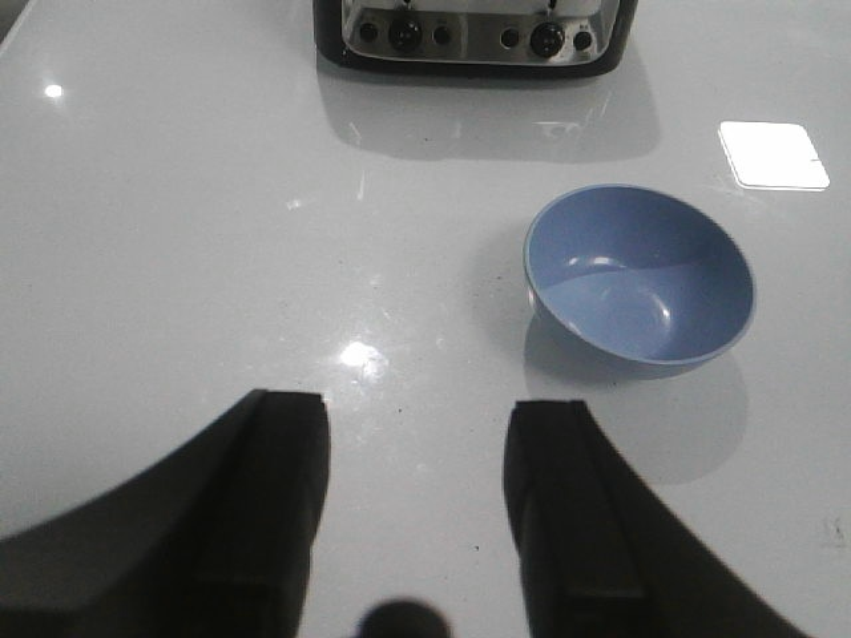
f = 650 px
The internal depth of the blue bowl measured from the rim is 5 centimeters.
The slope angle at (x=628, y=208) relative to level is 64°.
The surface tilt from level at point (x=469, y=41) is 69°.
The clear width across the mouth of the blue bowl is 13 centimeters.
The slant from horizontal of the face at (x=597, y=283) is 13°.
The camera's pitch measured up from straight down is 34°.
